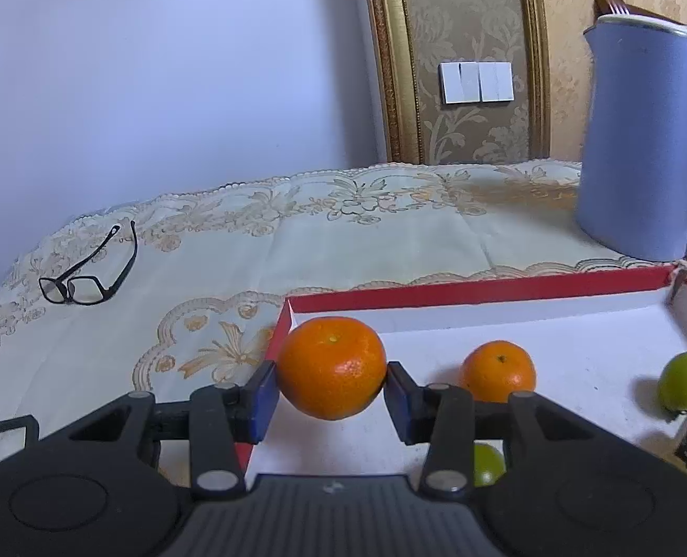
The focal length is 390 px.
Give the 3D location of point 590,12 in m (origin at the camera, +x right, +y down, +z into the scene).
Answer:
(0.648, -0.682, 0.680)

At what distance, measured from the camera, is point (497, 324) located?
25.7 cm

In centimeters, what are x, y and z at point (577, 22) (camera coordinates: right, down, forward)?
(59.7, -64.1, 69.3)

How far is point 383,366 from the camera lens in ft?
0.452

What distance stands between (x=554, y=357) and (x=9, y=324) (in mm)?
550

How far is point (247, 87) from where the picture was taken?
2.465ft

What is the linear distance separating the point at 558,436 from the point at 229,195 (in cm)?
54.9

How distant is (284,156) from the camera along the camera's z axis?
0.844 metres

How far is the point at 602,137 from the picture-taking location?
0.297m

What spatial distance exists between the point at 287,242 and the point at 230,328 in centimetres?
13.5

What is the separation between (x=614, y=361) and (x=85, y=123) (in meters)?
1.019

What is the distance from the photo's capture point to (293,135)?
32.39 inches

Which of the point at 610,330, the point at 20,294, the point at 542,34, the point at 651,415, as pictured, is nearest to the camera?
the point at 651,415

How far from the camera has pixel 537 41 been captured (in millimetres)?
670

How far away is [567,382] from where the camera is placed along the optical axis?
0.680ft

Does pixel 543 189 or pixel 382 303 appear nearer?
pixel 382 303

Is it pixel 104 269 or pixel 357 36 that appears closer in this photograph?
pixel 104 269

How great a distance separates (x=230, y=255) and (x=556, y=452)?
1.235ft

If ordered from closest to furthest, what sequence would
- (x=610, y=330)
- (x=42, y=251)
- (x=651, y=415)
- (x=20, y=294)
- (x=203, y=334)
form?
(x=651, y=415) → (x=610, y=330) → (x=203, y=334) → (x=20, y=294) → (x=42, y=251)

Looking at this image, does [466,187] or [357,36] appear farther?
[357,36]

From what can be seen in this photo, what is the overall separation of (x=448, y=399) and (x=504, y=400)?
0.353ft

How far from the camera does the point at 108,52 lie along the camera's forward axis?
0.644 meters

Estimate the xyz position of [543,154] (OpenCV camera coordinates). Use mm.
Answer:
(480, -295, 815)
